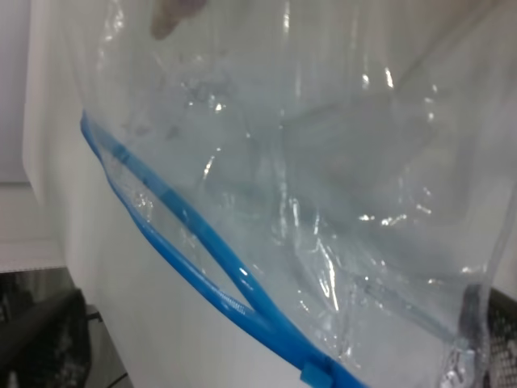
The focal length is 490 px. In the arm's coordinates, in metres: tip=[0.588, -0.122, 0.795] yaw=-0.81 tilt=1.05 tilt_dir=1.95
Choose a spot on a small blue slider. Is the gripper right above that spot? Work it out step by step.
Small blue slider: pixel (315, 376)
Where the gripper would land: (441, 283)
Offset right in the picture ≈ -0.013 m
Offset up in the picture ≈ -0.025 m
Picture right, in the arm's axes = (cos(yaw), sin(yaw)) = (cos(-0.81), sin(-0.81)) = (0.689, -0.724)
Picture up, in the arm's axes = (-sin(yaw), cos(yaw)) = (0.724, 0.689)
Move = offset right × picture right + offset up × picture up = -0.013 × (0.689, -0.724) + (-0.025) × (0.724, 0.689) = (-0.027, -0.008) m
Goal = tip + move = (0.588, -0.122) + (-0.027, -0.008) = (0.561, -0.130) m
Length of the move = √((-0.027)² + (-0.008)²) = 0.028 m
Lined up (within 0.02 m)? 0.028 ≥ 0.02, so no
